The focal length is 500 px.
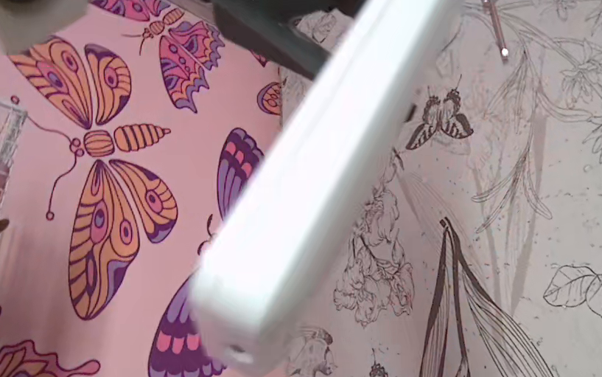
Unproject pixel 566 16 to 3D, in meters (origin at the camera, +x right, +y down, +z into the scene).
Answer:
(0.218, -0.132, 0.387)

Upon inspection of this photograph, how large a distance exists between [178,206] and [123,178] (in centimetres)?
7.0

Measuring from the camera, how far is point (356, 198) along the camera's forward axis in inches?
3.68

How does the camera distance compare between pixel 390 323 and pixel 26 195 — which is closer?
pixel 390 323

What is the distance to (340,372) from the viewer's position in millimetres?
521

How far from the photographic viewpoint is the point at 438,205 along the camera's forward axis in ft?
1.505

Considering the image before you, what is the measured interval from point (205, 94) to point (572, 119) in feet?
1.889

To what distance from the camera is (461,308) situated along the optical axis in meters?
0.401

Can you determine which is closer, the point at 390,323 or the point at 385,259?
the point at 390,323

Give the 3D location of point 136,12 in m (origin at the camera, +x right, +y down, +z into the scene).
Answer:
(-0.231, -0.238, 0.821)

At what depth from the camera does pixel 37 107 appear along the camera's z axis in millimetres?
665

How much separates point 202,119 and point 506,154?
0.496 meters

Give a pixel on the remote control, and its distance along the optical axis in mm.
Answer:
[329,161], 92 mm

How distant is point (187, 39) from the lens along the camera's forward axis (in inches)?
33.38

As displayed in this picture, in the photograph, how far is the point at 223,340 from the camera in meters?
0.090

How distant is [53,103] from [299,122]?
65.2 centimetres

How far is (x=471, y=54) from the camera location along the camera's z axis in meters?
0.474

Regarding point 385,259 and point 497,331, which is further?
point 385,259
